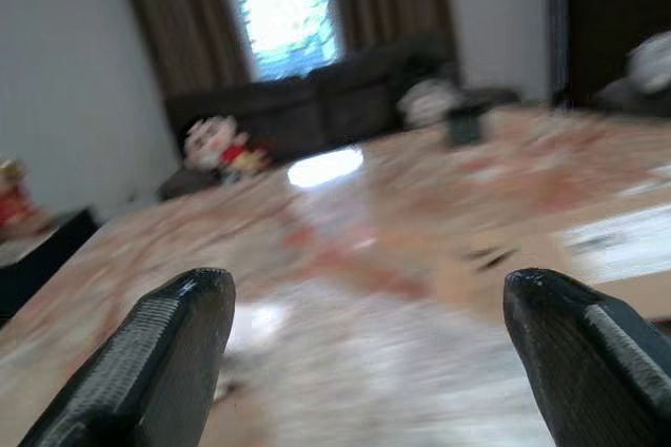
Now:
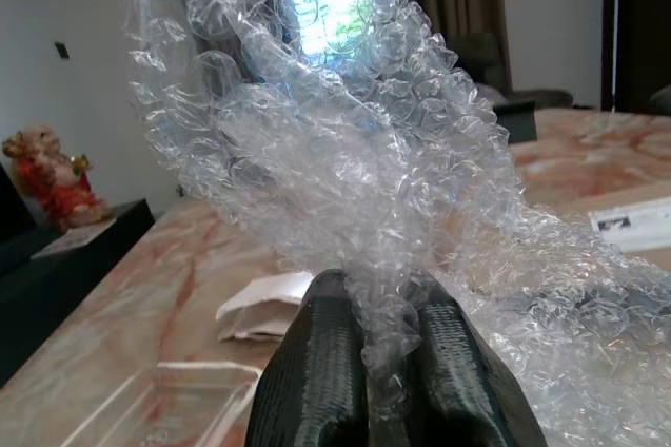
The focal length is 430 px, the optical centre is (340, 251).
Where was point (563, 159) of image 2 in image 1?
[512, 166]
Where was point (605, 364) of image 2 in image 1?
out of view
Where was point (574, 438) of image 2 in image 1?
out of view
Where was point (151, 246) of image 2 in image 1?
[76, 271]
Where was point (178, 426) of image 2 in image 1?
out of view
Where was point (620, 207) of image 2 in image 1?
[570, 227]
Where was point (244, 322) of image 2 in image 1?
hidden
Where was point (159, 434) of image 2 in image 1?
out of view
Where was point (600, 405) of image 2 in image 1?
out of view
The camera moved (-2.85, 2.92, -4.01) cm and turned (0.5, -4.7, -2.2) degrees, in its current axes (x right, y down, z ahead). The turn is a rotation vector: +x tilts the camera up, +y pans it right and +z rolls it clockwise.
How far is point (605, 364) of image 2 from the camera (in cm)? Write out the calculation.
In image 1: out of view, so can't triangulate
Estimated depth ~ 10.5 cm
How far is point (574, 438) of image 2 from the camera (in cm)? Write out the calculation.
In image 1: out of view, so can't triangulate
Estimated depth ~ 8.8 cm
